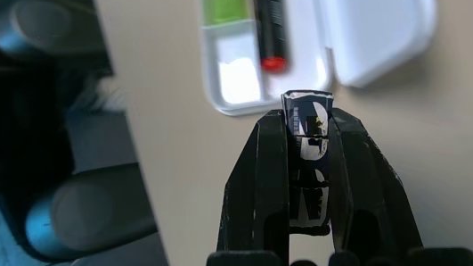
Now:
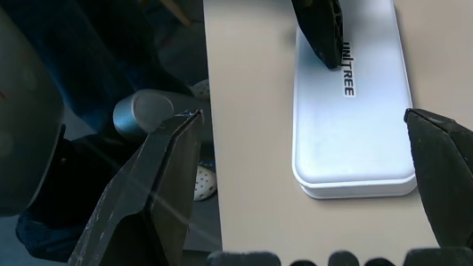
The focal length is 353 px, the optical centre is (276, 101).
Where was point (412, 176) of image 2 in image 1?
[325, 81]
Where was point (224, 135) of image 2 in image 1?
[126, 56]
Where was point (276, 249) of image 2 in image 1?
[200, 168]
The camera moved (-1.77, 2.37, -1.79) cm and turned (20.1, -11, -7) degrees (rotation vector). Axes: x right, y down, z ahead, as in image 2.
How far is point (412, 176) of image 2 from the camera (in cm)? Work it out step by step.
Same point in image 1: (325, 81)
Lens distortion: small
Corrected for the turn = (325, 81) rotated by (-20.1, 11, 7) degrees = (396, 222)
Parallax in y = 222 - 176 = 46 px
Pixels from centre = 222 - 101 = 121 px
Depth = (focal length * move down - pixels from centre * move ahead) / parallax = (353 * 2.37 - 121 * (-1.79)) / 46 = (836.61 - (-216.59)) / 46 = 1053.2 / 46 = 22.9 cm
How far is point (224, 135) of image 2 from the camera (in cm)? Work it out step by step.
Same point in image 1: (126, 56)
Lens distortion: small
Corrected for the turn = (126, 56) rotated by (-20.1, 11, 7) degrees = (199, 167)
Parallax in y = 167 - 135 = 32 px
Pixels from centre = 167 - 101 = 66 px
Depth = (focal length * move down - pixels from centre * move ahead) / parallax = (353 * 2.37 - 66 * (-1.79)) / 32 = (836.61 - (-118.14)) / 32 = 954.75 / 32 = 29.8 cm
